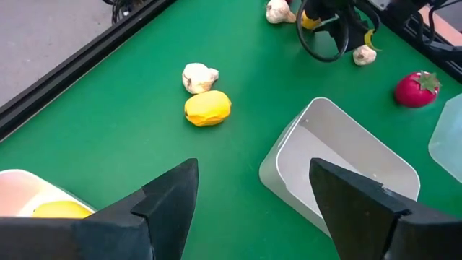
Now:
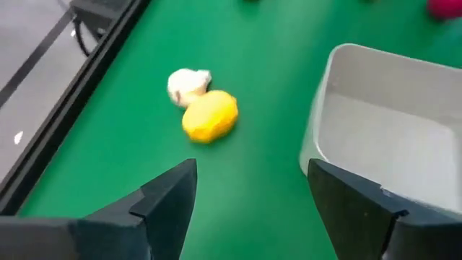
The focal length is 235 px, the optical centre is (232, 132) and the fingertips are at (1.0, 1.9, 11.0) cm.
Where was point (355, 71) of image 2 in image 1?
[323, 118]
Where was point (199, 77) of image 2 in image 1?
[209, 74]
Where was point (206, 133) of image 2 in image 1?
[200, 120]
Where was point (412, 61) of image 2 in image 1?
[360, 128]
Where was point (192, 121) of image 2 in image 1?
[192, 108]
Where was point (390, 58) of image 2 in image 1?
[348, 120]
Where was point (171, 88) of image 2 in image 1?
[186, 74]
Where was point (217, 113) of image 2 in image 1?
[214, 109]
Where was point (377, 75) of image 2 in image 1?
[336, 127]
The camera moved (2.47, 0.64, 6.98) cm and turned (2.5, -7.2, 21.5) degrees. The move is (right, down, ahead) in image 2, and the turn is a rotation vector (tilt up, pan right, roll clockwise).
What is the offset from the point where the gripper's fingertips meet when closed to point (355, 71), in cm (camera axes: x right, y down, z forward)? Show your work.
Match in image 1: (323, 118)
Lens distortion: small
Without the rotation = (323, 118) rotated by (-2.5, 7.2, -21.5) degrees = (347, 88)
Shift in y = 88 - 71 = 17 px
Pixels from centre = 88 - 132 = -44 px
Depth = (focal length * move down - pixels from centre * move ahead) / shift = (235 * 0.64 - (-44) * 6.98) / 17 = (150.4 - (-307.12)) / 17 = 457.52 / 17 = 26.9 cm
Right of the camera ≈ 14.2 cm
Down from the camera ≈ -7.1 cm
From the fingertips = (right, down, depth) - fingertips = (14.2, -7.1, 26.9) - (1.0, 1.9, 11.0) = (13.2, -9.0, 15.9) cm
If I closed now, would that point be between the fingertips? no
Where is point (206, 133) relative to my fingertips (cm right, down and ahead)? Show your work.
Match in image 1: (200, 120)
Lens distortion: small
Without the rotation = (200, 120) rotated by (-2.5, 7.2, -21.5) degrees = (229, 137)
Shift in x = 229 - 206 = 23 px
Pixels from centre = 229 - 232 = -3 px
Depth = (focal length * move right - pixels from centre * move ahead) / shift = (235 * 2.47 - (-3) * 6.98) / 23 = (580.45 - (-20.94)) / 23 = 601.39 / 23 = 26.1 cm
Right of the camera = (x - centre x) * depth / focal length = (206 - 232) * 26.1 / 235 = -2.9 cm
Down from the camera = (y - centre y) * depth / focal length = (133 - 132) * 26.1 / 235 = 0.1 cm
From the fingertips = (right, down, depth) - fingertips = (-2.9, 0.1, 26.1) - (1.0, 1.9, 11.0) = (-3.9, -1.8, 15.1) cm
If I closed now, would that point be between the fingertips? no
